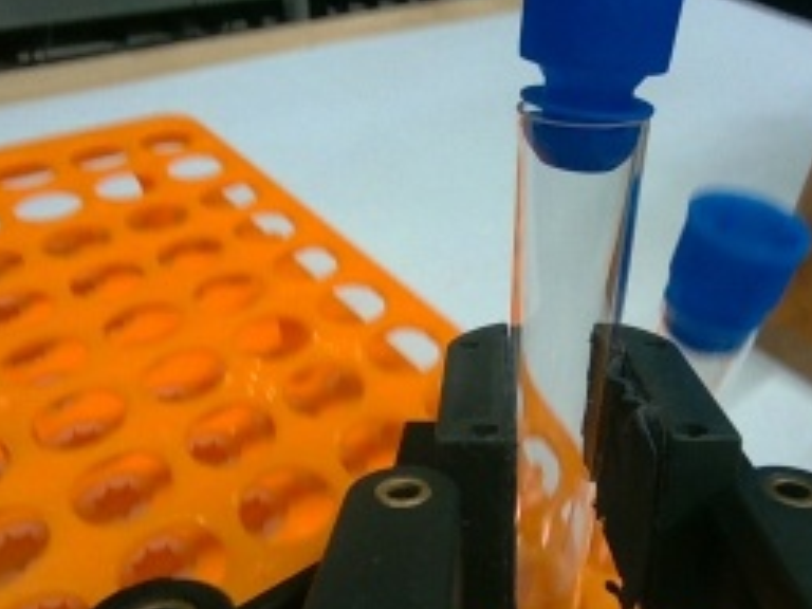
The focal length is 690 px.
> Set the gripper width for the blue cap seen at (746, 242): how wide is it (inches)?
0.6 inches.
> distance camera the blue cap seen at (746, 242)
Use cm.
8.9 centimetres.
